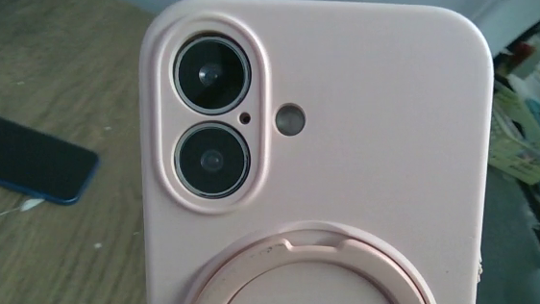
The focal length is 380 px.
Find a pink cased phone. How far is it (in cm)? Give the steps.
Position in the image: (316, 132)
Edges: (145, 216), (481, 216)
Apparent span = 481 - 145 = 336 px
Real span ~ 7.1 cm
Distance from the camera = focal length * real span / apparent span = 380 * 7.1 / 336 = 8.0 cm
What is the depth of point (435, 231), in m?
0.080
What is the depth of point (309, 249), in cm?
7.6
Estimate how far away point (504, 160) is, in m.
0.833
